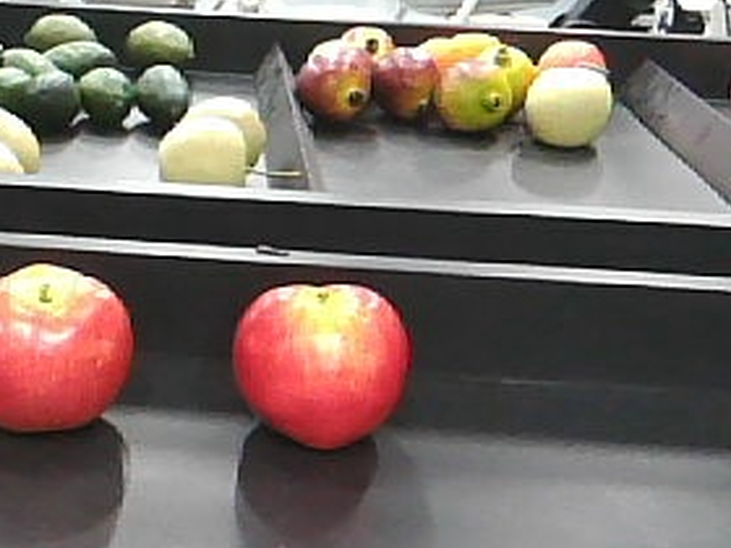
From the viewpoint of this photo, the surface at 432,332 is 32.8 inches away.
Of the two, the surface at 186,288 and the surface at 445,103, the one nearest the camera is the surface at 186,288.
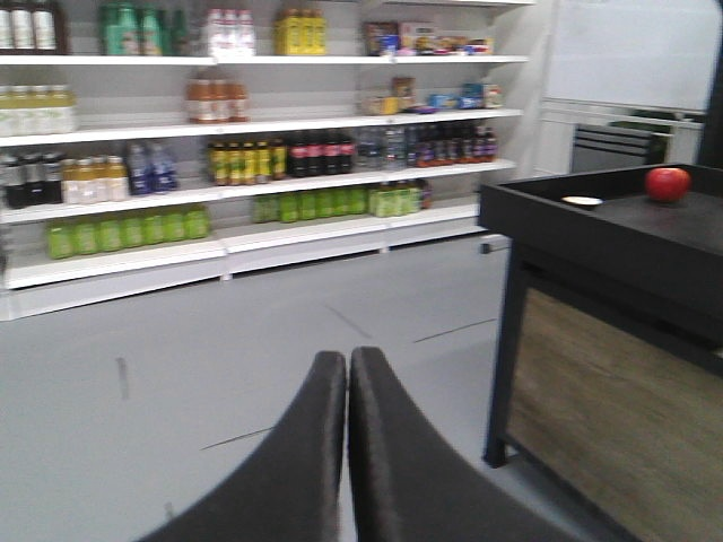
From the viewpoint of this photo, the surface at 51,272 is 94.5 inches away.
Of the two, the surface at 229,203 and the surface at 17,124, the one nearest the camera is the surface at 17,124.
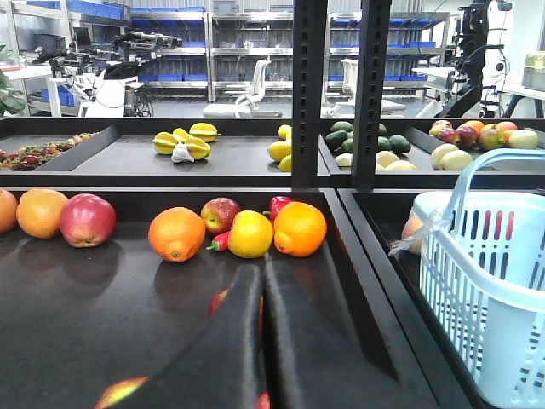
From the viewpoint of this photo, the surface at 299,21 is 30.2 inches away.
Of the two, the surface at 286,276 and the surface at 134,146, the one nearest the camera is the surface at 286,276.
